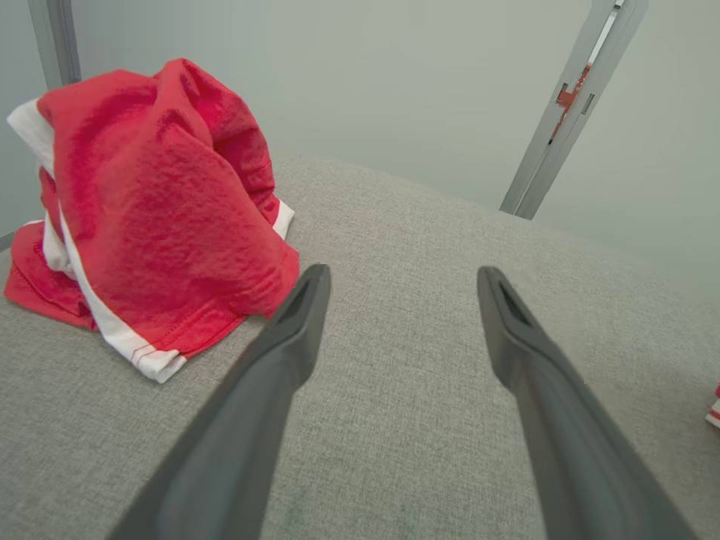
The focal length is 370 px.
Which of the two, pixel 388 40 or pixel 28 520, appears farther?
pixel 388 40

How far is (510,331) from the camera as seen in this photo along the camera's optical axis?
7.9 centimetres

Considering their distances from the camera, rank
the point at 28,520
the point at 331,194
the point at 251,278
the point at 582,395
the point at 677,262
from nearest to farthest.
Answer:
1. the point at 582,395
2. the point at 28,520
3. the point at 251,278
4. the point at 331,194
5. the point at 677,262

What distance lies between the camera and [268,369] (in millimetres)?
76

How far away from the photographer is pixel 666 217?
25.87 inches

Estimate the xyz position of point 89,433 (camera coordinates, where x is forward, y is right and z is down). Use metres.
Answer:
(0.171, -0.121, 0.073)

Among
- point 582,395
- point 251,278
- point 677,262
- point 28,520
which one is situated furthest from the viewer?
point 677,262

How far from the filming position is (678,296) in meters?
0.354

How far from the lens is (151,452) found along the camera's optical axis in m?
0.169

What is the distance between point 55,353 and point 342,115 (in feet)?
2.129

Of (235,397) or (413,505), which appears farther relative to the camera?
(413,505)

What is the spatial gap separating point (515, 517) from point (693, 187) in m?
0.755

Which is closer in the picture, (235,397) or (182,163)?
(235,397)

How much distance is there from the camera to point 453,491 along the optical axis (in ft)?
0.572

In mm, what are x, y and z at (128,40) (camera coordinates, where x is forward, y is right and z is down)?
(757, -476, -472)

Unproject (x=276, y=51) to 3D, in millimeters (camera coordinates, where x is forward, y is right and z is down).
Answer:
(694, -159, -417)

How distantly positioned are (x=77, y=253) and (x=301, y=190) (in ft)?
0.691

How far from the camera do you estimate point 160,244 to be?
19.1cm

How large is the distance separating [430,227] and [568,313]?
0.144 metres

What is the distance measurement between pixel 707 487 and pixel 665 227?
662mm

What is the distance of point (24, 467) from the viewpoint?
158mm

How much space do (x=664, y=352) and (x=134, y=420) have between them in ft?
1.178

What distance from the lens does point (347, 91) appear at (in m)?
0.698
